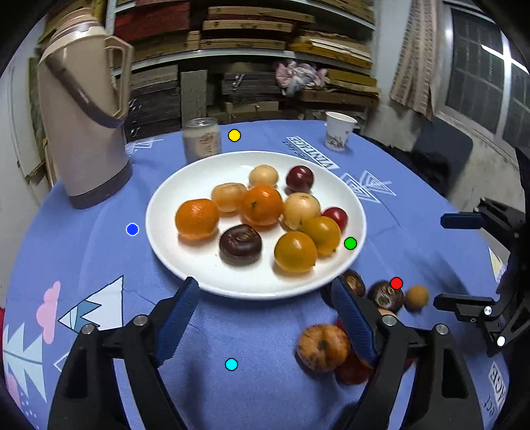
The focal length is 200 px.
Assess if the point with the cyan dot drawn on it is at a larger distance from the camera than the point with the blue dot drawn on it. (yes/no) No.
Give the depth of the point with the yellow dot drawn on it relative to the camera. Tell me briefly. 471 mm.
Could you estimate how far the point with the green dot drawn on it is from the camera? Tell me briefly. Estimated at 197 mm.
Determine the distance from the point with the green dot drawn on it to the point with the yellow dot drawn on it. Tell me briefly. Around 404 mm.
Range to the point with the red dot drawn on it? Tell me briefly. Somewhere near 190 mm.
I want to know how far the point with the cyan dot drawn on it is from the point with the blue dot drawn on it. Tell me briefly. Somewhere around 209 mm.
